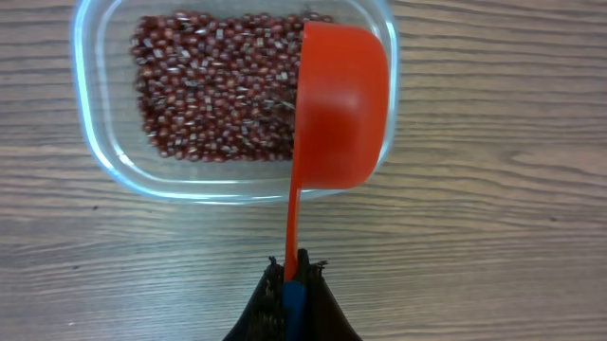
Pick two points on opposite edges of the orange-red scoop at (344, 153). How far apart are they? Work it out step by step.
True span: about 2.8 cm
Opposite edges: (294, 150), (379, 156)
Span in pixels = sqrt((379 - 294)^2 + (156 - 150)^2) = 85 px
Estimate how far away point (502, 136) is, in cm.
25.7
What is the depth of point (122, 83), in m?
0.213
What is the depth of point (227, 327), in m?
0.261
